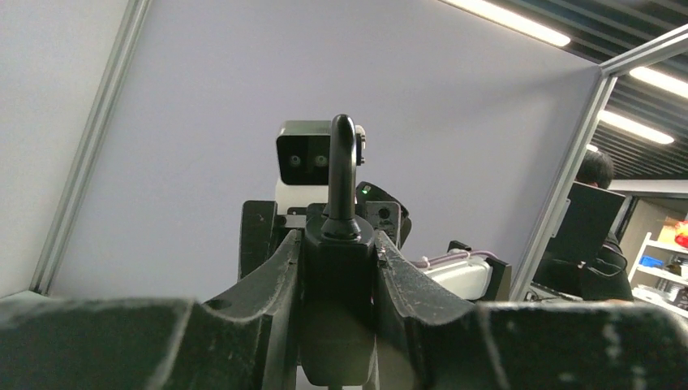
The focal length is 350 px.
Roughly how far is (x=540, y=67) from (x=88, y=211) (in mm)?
1092

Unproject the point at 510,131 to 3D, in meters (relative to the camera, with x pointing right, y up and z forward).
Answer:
(0.370, 0.144, 0.783)

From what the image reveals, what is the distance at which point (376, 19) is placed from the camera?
773 mm

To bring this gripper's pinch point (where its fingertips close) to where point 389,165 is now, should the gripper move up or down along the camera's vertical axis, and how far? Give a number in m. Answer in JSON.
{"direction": "up", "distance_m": 0.087}

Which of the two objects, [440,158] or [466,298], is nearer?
[466,298]

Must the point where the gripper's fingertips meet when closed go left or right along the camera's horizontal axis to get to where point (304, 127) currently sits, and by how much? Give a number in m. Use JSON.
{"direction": "left", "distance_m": 0.028}

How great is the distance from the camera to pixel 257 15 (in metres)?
0.778

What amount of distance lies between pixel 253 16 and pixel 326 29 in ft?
0.547

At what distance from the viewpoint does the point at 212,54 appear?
2.580ft

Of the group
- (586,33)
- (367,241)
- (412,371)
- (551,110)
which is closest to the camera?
(412,371)

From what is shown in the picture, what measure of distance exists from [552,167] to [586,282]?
1.184 ft

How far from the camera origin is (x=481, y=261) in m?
0.486

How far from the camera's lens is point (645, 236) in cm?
402.5

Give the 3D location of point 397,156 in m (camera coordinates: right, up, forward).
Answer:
(0.116, 0.088, 0.791)

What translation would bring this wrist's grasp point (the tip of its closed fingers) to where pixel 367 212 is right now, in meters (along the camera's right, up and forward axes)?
(0.015, 0.008, 0.074)

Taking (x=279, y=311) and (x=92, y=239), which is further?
(x=92, y=239)

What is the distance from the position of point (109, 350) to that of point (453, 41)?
2.829ft

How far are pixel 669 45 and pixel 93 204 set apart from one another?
1233mm

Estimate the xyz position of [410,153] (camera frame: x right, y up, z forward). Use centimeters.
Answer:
(14.3, 9.5, 79.0)

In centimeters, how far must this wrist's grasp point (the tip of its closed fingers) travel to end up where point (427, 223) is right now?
67.7

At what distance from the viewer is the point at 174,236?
2.673ft

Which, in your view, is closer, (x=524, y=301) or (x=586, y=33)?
(x=524, y=301)

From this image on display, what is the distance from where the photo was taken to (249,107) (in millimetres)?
794

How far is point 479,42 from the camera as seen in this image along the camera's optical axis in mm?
772

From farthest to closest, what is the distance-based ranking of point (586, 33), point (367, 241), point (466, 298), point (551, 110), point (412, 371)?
point (586, 33), point (551, 110), point (466, 298), point (367, 241), point (412, 371)

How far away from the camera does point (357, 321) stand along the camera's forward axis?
11.5 cm

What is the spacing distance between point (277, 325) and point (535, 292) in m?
1.049
